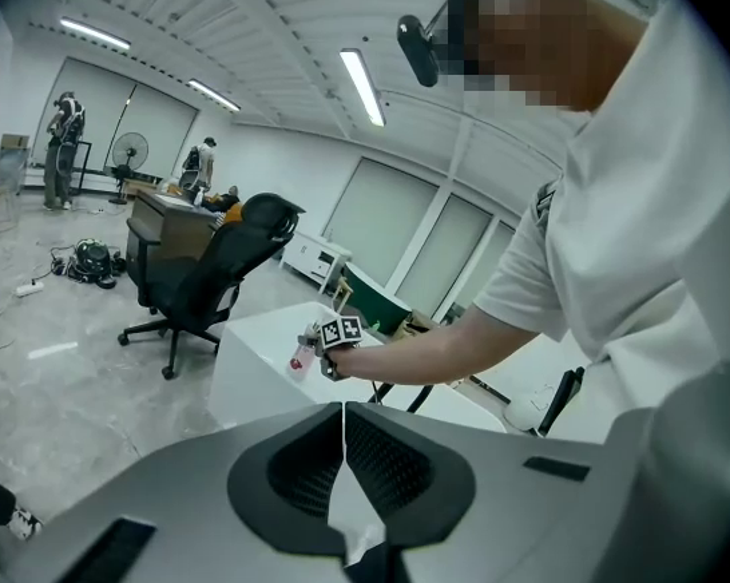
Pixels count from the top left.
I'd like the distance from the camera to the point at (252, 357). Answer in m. Roughly 0.61 m.
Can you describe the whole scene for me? This is a bright room with white walls, a shiny pale floor and strip lights on the ceiling. A person in a white T-shirt is reaching over a white table on the right, with a device marked with black and white square patterns at their hand. Other people, desks and a black office chair can be seen further back.
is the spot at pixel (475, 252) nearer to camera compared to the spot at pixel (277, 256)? Yes
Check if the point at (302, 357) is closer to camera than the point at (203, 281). Yes
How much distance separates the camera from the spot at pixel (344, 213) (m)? The depth is 3.60 m.
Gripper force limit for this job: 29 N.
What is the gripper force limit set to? 29 N
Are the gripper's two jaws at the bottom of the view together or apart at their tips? The tips of the two jaws are together.
